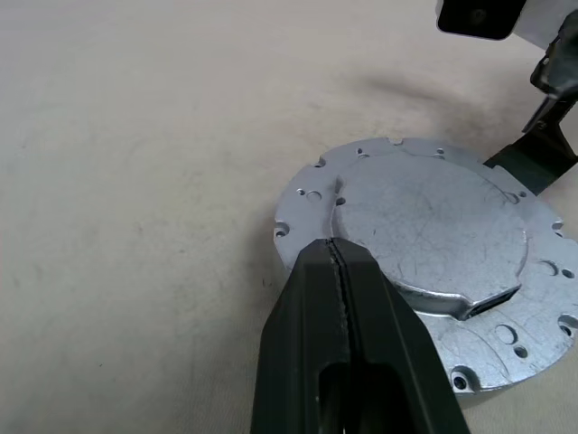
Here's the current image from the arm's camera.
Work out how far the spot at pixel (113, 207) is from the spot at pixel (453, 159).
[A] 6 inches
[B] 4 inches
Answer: A
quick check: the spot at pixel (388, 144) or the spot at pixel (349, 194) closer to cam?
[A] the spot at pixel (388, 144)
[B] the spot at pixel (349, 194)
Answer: B
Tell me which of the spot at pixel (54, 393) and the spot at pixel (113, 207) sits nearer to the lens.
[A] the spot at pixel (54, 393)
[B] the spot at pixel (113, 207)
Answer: A
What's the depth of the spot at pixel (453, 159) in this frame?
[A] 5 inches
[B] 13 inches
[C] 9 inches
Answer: A
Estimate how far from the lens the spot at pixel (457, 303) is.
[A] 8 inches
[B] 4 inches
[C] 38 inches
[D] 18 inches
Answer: B
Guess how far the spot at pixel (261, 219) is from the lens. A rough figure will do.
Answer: 6 inches
